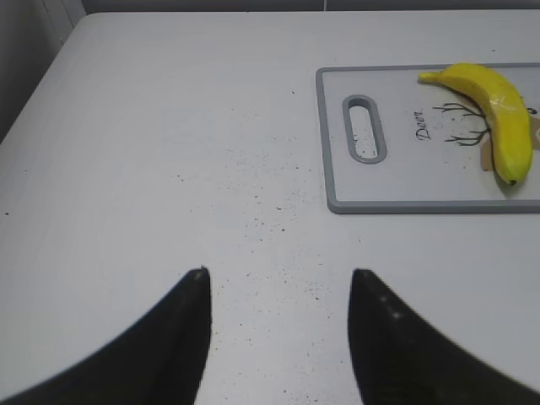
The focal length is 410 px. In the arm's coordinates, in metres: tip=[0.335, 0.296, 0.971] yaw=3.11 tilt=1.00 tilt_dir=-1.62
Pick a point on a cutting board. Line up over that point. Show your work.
Cutting board: at (404, 203)
Spot straight below the gripper: below the image
Error right in the image ≈ 0.130 m
Error up in the image ≈ 0.184 m
Image right, in the arm's axes = (cos(yaw), sin(yaw)) = (cos(3.11), sin(3.11)) = (-1.000, 0.032)
Image up, in the arm's axes = (-sin(yaw), cos(yaw)) = (-0.032, -1.000)
Move = error right × image right + error up × image up = 0.130 × (-1.000, 0.032) + 0.184 × (-0.032, -1.000) = (-0.136, -0.180) m
New position = tip + move = (0.335, 0.296) + (-0.136, -0.180) = (0.199, 0.116) m
Length of the move = √((-0.136)² + (-0.180)²) = 0.226 m
Lined up before the move (within 0.02 m)? 0.226 ≥ 0.02, so no
